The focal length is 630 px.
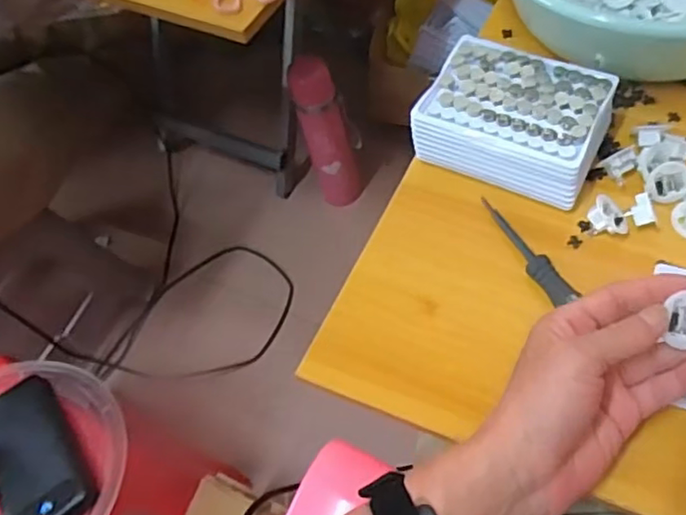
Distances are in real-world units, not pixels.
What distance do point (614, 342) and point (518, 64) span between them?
9.41 inches

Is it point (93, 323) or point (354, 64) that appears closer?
point (93, 323)

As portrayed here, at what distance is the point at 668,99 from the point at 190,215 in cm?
79.4

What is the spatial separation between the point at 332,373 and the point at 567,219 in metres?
0.199

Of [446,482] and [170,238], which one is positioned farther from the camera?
[170,238]

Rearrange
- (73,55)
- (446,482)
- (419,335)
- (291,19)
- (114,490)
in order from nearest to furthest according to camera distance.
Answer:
(446,482) < (419,335) < (114,490) < (291,19) < (73,55)

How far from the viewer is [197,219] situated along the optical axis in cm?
107.9

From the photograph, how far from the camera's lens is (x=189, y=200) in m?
1.096

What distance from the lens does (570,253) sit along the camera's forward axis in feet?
1.404

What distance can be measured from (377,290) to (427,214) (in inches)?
2.78

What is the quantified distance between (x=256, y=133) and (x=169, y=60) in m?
0.178

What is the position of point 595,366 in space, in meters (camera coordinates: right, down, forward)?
(0.128, 0.055, 0.302)

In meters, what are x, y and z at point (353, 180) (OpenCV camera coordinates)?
(0.022, -0.119, 0.976)

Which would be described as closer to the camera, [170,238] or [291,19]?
[291,19]

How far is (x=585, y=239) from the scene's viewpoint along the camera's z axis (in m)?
0.429

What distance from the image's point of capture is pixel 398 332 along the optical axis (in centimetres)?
42.3

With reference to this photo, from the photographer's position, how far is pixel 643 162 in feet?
1.408

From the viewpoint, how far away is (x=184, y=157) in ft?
3.673

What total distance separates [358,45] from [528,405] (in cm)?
91.6

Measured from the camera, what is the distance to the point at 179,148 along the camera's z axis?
1.122m

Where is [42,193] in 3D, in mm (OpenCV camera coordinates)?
(-337, -75, 793)

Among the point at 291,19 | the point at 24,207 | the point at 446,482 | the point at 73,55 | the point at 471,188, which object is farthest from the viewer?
the point at 73,55

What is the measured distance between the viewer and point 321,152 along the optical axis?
939mm
